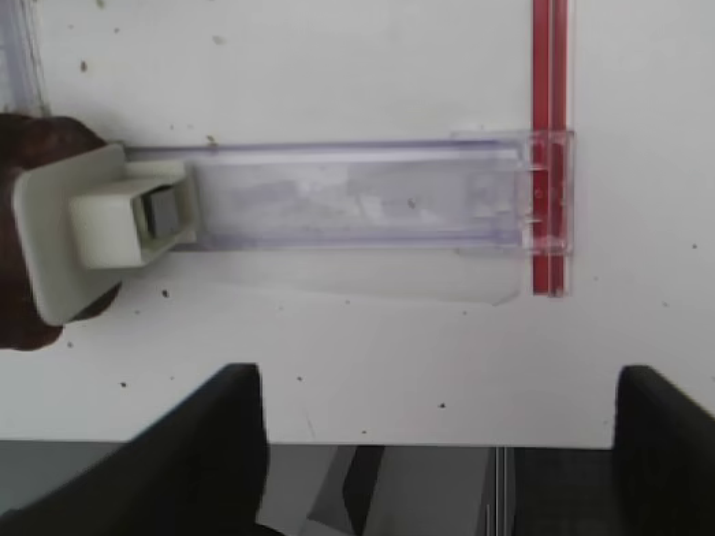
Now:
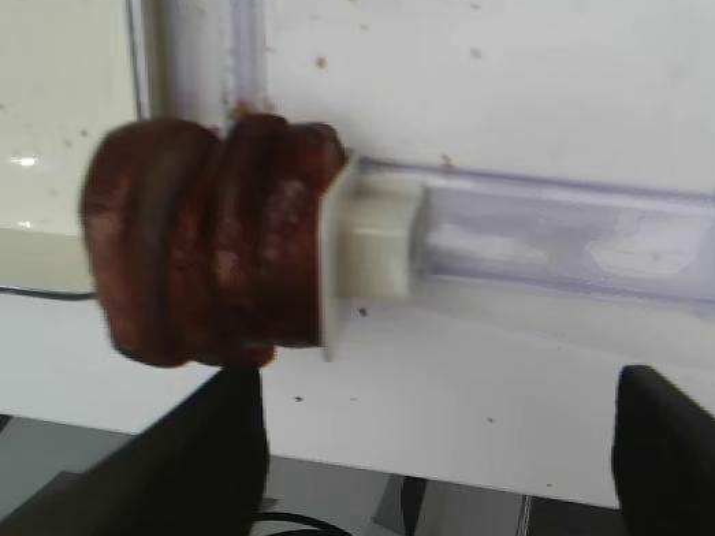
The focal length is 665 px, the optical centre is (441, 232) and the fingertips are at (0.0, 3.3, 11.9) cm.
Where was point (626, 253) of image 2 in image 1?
[385, 204]
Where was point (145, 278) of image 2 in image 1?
out of view
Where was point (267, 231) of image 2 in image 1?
out of view
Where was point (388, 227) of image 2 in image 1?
[113, 199]
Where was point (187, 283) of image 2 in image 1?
out of view
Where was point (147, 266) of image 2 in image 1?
out of view
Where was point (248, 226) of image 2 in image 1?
out of view
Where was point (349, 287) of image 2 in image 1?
[81, 259]
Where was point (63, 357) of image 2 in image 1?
out of view
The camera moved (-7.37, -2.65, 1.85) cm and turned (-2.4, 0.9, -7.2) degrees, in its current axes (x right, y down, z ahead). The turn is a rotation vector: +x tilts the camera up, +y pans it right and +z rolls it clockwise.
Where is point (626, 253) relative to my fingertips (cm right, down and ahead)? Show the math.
In image 1: (385, 204)
Lens distortion: small
With the camera's turn undone = (385, 204) rotated by (2.4, -0.9, 7.2) degrees = (380, 169)
Disparity in x = 380 - 626 = -246 px
Pixels from centre = 380 - 441 = -61 px
Depth = (focal length * move right - pixels from centre * move ahead) / disparity = (665 * (-7.37) - (-61) * 1.85) / (-246) = (-4901.05 - (-112.85)) / (-246) = -4788.2 / (-246) = 19.5 cm
Right of the camera = (x - centre x) * depth / focal length = (626 - 441) * 19.5 / 665 = 5.4 cm
Down from the camera = (y - centre y) * depth / focal length = (253 - 232) * 19.5 / 665 = 0.6 cm
From the fingertips = (right, down, depth) - fingertips = (5.4, 0.6, 19.5) - (0.0, 3.3, 11.9) = (5.4, -2.7, 7.6) cm
Between the fingers? no
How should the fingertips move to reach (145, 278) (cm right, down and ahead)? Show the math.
In image 1: out of view, so can't triangulate
Depth by eye: about 14.3 cm
Right of the camera = (x - centre x) * depth / focal length = (145 - 441) * 14.3 / 665 = -6.4 cm
Down from the camera = (y - centre y) * depth / focal length = (278 - 232) * 14.3 / 665 = 1.0 cm
From the fingertips = (right, down, depth) - fingertips = (-6.4, 1.0, 14.3) - (0.0, 3.3, 11.9) = (-6.4, -2.3, 2.4) cm
Between the fingers? no
